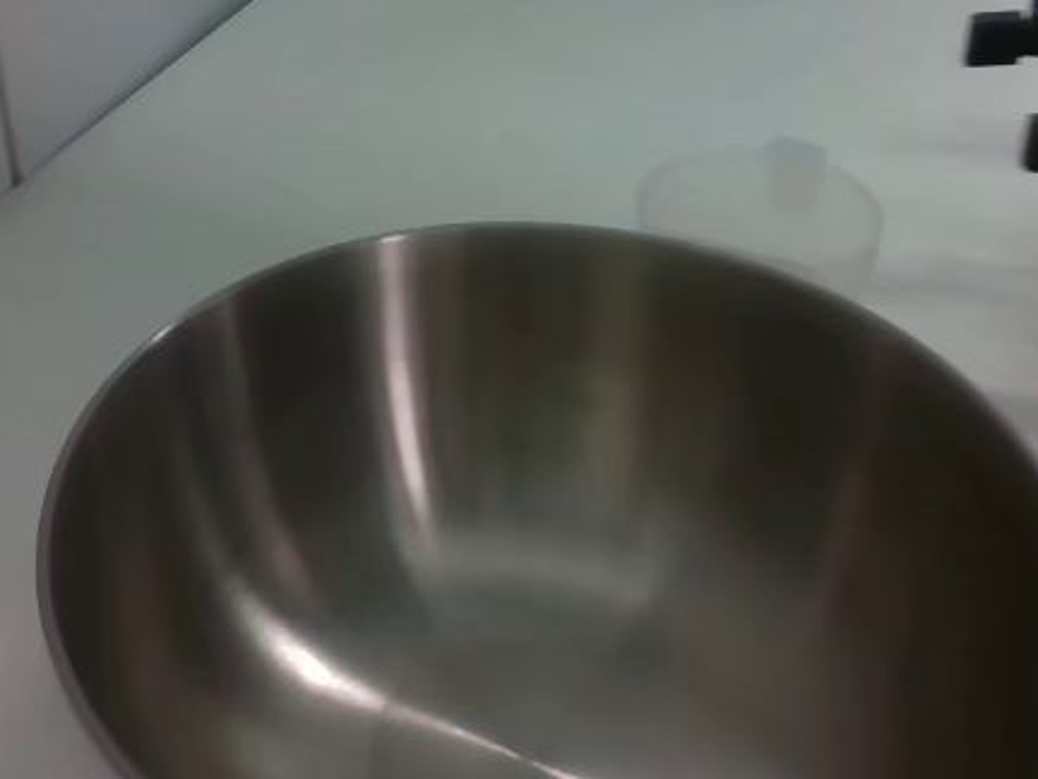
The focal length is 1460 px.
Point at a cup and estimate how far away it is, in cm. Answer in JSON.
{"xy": [765, 205], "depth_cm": 57.8}
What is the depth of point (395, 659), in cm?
39.2
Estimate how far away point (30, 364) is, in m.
0.515
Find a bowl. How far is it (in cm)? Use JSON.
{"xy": [580, 518], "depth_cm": 42.9}
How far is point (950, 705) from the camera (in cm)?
33.6
